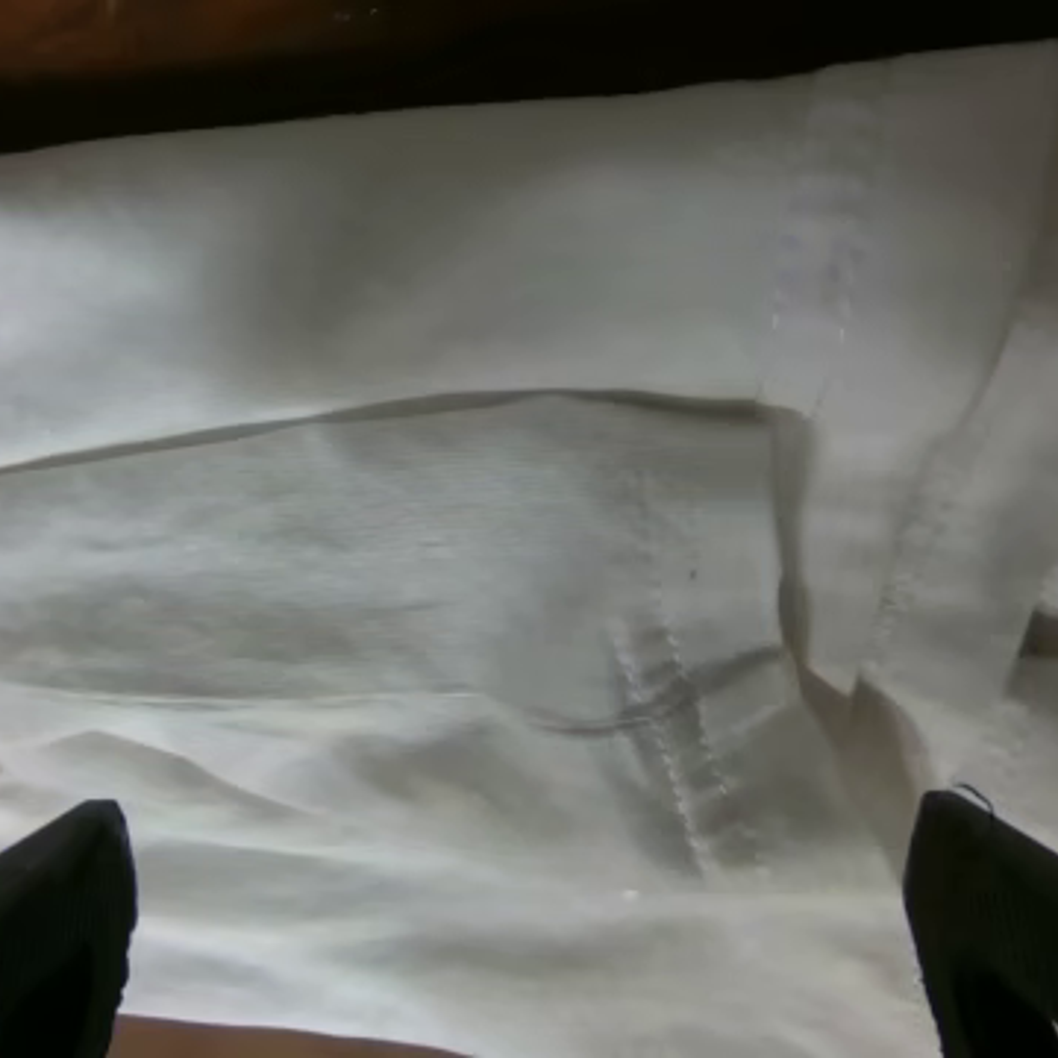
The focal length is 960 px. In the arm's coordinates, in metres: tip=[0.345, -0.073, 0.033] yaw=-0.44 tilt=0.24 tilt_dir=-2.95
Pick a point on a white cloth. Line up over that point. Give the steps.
White cloth: at (424, 489)
Where the gripper would land: (545, 734)
Gap right in the image ≈ -0.016 m
Gap up in the image ≈ 0.025 m
Image right, in the arm's axes = (cos(yaw), sin(yaw)) = (cos(-0.44), sin(-0.44)) = (0.905, -0.426)
Image up, in the arm's axes = (-sin(yaw), cos(yaw)) = (0.426, 0.905)
Move = gap right × image right + gap up × image up = -0.016 × (0.905, -0.426) + 0.025 × (0.426, 0.905) = (-0.004, 0.029) m
New position = tip + move = (0.345, -0.073) + (-0.004, 0.029) = (0.341, -0.044) m
Distance to move = √((-0.004)² + 0.029²) = 0.029 m
Lined up already (within 0.02 m)? 0.029 ≥ 0.02, so no
